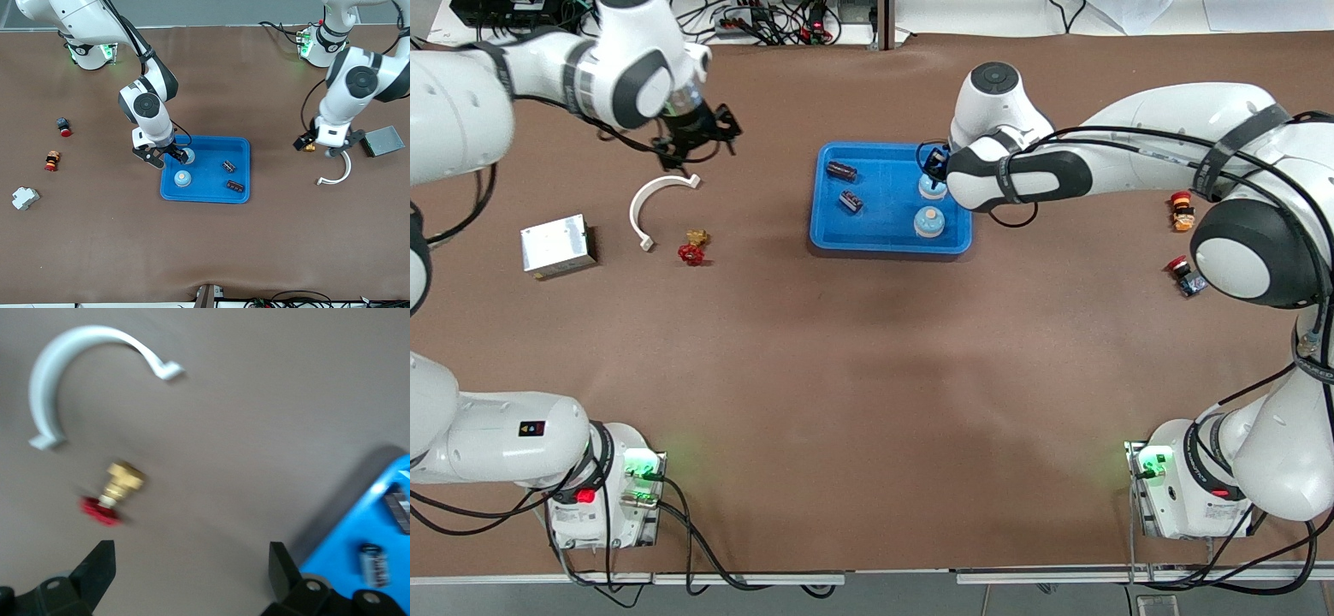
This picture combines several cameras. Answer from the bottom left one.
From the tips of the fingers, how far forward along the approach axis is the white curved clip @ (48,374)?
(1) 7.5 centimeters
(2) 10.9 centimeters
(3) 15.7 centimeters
(3) 15.7 centimeters

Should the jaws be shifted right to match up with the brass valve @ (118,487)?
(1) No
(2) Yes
(1) No

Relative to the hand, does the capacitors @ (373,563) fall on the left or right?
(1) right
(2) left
(1) right

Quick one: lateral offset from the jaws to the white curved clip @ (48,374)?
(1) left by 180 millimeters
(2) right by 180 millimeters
(1) left by 180 millimeters

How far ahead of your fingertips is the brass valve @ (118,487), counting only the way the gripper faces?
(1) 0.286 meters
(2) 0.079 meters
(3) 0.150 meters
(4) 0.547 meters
(3) 0.150 meters

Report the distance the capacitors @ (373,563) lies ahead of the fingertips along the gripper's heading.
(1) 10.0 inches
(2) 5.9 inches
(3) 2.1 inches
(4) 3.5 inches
(2) 5.9 inches

